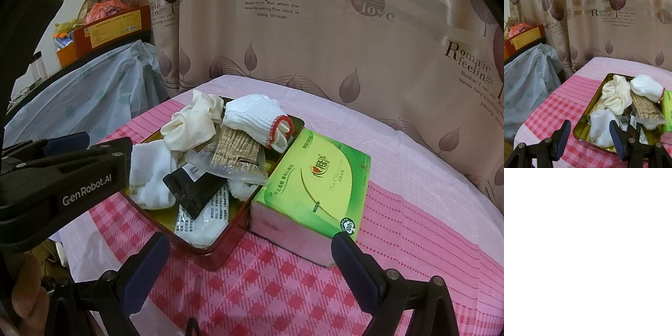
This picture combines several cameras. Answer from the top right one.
- How far away from the viewer does the tin at x=578, y=129 sit (centimeters)?
- Roughly 18.6 centimeters
- How far away from the viewer does the pink checked cloth at x=554, y=111 sit (centimeters)?
- Roughly 27.6 centimeters
- How far away from the viewer does the spot at x=644, y=44 sit (centimeters)?
- Roughly 37.3 centimeters
- How far away from the viewer does the spot at x=580, y=37 sit (centimeters)?
- Roughly 47.9 centimeters
- How far away from the viewer does the spot at x=613, y=25 sit (centimeters)?
- Roughly 39.0 centimeters
- How far away from the viewer does the spot at x=599, y=65 sit (centimeters)?
- Roughly 47.2 centimeters
